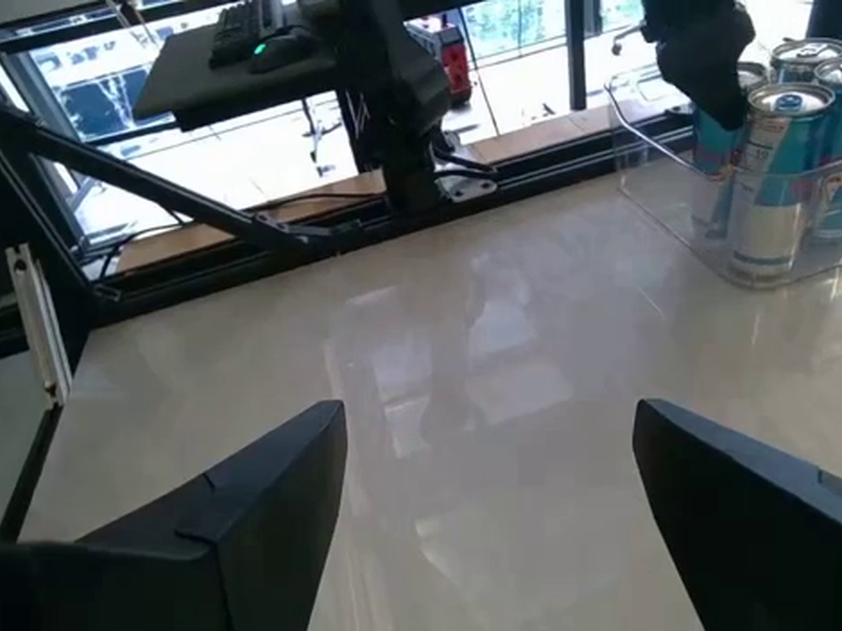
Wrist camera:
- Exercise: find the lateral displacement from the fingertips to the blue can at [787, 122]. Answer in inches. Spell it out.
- right by nine inches
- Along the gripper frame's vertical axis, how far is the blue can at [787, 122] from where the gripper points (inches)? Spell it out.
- up by two inches
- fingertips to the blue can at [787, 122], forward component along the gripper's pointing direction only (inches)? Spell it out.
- twelve inches
